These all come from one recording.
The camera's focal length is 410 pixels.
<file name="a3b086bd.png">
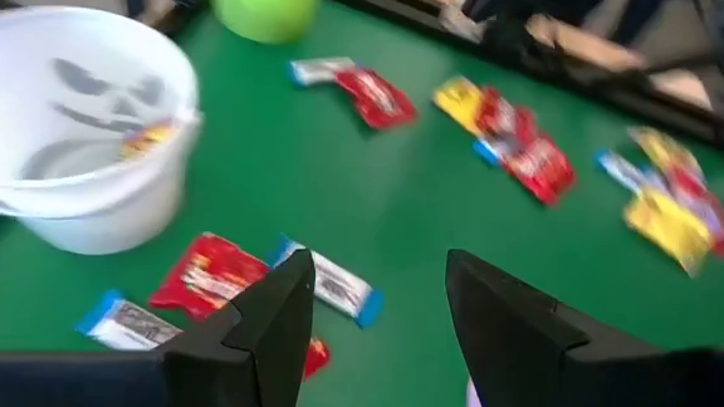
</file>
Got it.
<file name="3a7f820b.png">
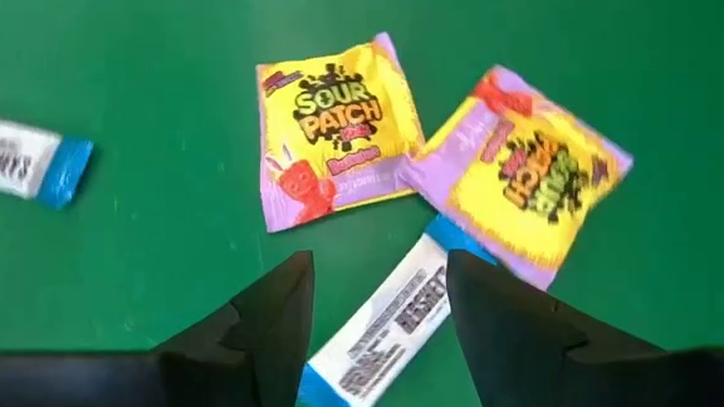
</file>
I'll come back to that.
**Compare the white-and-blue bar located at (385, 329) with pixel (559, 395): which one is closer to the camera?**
Pixel (559, 395).

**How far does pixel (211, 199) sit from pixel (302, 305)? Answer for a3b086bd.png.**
28.4 centimeters.

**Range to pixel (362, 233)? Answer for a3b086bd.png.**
36.4 centimeters.

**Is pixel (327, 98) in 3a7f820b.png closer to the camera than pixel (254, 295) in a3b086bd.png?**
No.

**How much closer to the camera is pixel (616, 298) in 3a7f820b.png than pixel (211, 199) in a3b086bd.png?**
16.3 centimeters.

